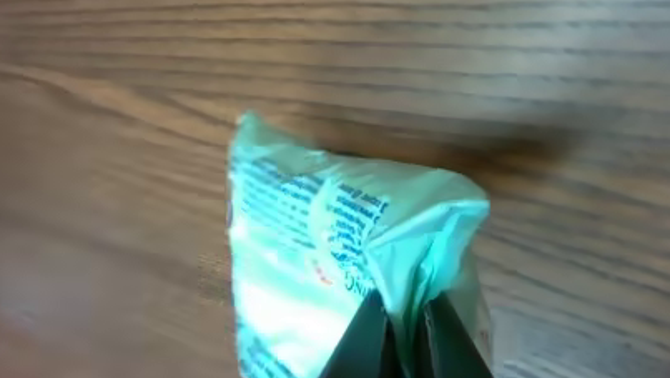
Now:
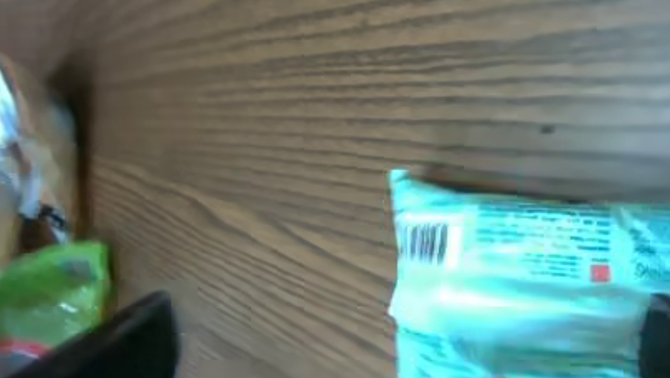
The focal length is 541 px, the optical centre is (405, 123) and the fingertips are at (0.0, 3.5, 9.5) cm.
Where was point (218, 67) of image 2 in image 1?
out of view
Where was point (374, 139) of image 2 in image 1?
out of view
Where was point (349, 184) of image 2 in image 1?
[246, 38]
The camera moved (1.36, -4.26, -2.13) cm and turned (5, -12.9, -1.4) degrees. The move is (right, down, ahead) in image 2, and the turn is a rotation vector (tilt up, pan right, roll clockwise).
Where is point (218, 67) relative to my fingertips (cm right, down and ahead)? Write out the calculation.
In image 1: out of view, so can't triangulate
Depth ≈ 30.3 cm
Right of the camera = (x − centre x) × depth / focal length = (218 − 405) × 30.3 / 541 = -10.5 cm
Down from the camera = (y − centre y) × depth / focal length = (67 − 123) × 30.3 / 541 = -3.1 cm
Offset = (right, down, depth) − fingertips = (-10.5, -3.1, 30.3) − (0.0, 3.5, 9.5) = (-10.5, -6.6, 20.8) cm
Between the fingers? no
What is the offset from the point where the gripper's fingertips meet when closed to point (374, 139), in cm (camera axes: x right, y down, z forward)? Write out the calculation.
In image 1: out of view, so can't triangulate
Depth ≈ 24.0 cm
Right of the camera = (x − centre x) × depth / focal length = (374 − 405) × 24.0 / 541 = -1.4 cm
Down from the camera = (y − centre y) × depth / focal length = (139 − 123) × 24.0 / 541 = 0.7 cm
Offset = (right, down, depth) − fingertips = (-1.4, 0.7, 24.0) − (0.0, 3.5, 9.5) = (-1.4, -2.8, 14.5) cm
Between the fingers? no
